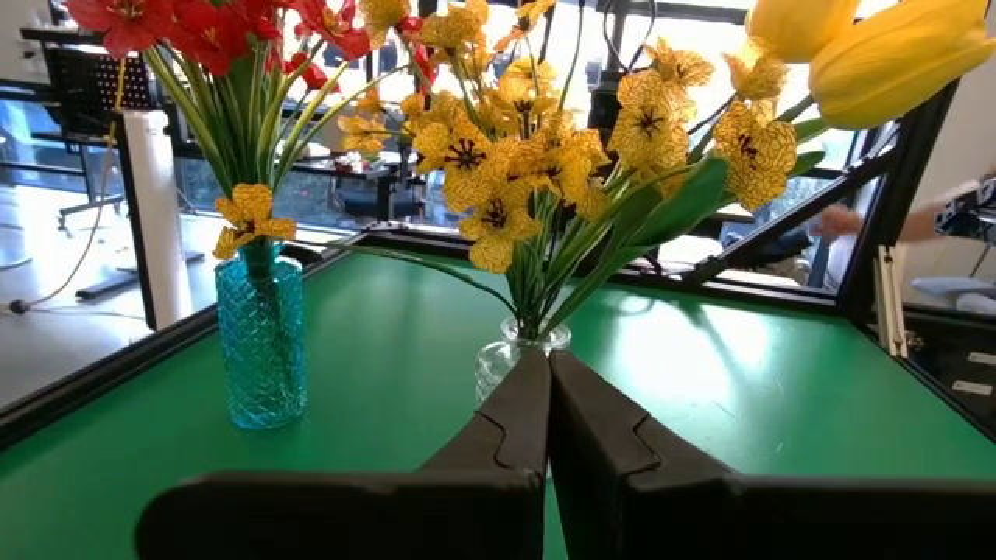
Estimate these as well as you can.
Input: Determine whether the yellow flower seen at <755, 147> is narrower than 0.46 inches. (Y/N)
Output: N.
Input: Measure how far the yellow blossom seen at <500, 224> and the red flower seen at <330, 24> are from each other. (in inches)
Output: Estimated: 4.6 inches.
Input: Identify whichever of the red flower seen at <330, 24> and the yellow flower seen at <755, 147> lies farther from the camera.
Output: the red flower
